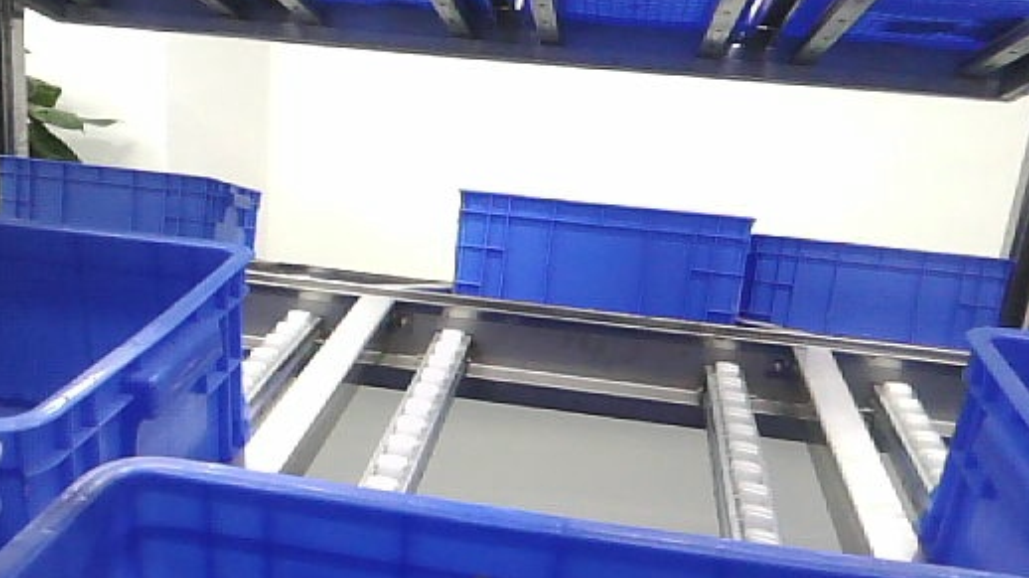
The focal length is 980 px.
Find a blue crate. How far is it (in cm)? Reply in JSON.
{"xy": [525, 249], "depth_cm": 149.1}
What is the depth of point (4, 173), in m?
1.90
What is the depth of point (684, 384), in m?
1.11
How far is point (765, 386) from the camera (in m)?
1.09
